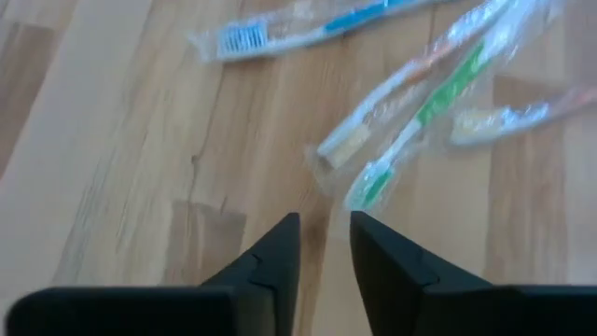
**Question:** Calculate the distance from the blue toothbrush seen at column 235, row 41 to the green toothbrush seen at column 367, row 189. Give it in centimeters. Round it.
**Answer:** 11

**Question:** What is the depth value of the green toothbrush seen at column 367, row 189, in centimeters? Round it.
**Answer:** 16

